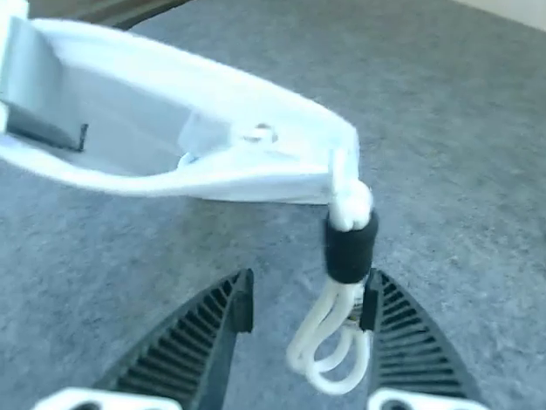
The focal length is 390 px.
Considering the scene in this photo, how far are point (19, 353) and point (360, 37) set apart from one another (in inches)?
16.30

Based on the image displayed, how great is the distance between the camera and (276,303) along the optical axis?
9.92 inches

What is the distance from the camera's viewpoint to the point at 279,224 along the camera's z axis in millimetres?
291

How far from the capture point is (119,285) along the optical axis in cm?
28.3

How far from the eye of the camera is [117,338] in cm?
25.6

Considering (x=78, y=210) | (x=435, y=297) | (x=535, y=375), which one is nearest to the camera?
(x=535, y=375)

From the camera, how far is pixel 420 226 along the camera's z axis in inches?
10.64

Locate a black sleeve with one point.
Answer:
(350, 249)

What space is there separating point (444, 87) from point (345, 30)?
139mm

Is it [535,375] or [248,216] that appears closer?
[535,375]

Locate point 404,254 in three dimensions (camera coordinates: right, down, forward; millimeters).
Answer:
(87, 33, 259)

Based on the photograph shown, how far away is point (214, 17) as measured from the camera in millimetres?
499

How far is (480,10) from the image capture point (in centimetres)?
41.7

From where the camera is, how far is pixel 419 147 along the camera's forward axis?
31.5cm

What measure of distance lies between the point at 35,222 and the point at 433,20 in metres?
0.436

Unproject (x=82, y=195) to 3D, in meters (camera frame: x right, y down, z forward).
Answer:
(-0.165, -0.008, 0.346)

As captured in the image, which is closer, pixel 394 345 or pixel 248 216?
pixel 394 345

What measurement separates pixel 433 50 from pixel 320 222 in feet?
0.763
